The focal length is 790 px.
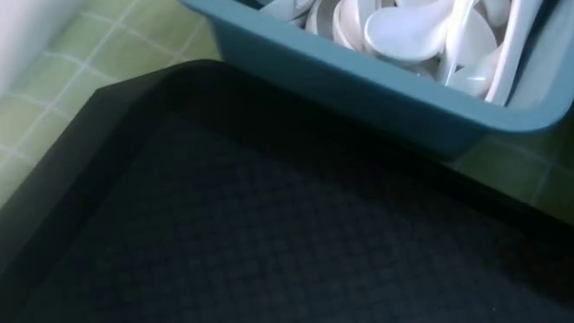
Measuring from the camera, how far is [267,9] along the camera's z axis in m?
0.491

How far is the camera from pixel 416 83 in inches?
16.35

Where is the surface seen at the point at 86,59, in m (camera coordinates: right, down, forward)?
(-0.132, -0.068, 0.517)

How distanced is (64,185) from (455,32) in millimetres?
243

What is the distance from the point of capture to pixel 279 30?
0.425 meters

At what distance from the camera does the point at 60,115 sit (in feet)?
1.614

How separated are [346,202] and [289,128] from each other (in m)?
0.062

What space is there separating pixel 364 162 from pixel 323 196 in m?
0.035

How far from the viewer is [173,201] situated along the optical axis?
0.468 metres

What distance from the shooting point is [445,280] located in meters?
0.455

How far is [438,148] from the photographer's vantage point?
0.480 metres

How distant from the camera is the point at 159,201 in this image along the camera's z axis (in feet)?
1.532

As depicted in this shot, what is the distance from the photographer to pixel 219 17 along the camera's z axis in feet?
1.401

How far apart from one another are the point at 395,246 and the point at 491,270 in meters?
0.055

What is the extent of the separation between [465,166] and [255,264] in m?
0.145

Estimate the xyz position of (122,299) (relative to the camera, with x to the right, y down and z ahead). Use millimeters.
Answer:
(-93, 77, 433)

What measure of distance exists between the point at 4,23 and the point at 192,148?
13.2 cm

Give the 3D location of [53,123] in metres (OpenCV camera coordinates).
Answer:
(-0.147, -0.024, 0.489)
